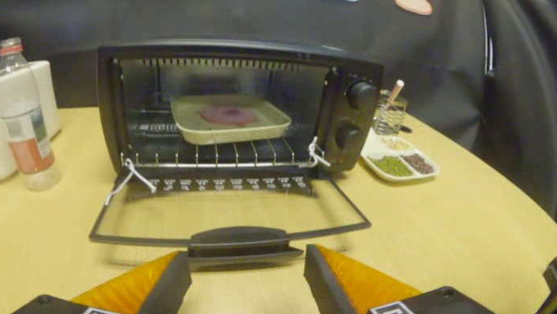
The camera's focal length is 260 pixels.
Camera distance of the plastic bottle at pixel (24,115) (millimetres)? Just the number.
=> 196
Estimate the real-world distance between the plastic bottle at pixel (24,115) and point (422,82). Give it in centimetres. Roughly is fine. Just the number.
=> 103
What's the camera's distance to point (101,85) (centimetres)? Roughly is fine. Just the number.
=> 22
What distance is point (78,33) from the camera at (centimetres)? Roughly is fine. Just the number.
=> 39
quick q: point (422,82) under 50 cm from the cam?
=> no
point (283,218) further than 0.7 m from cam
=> no
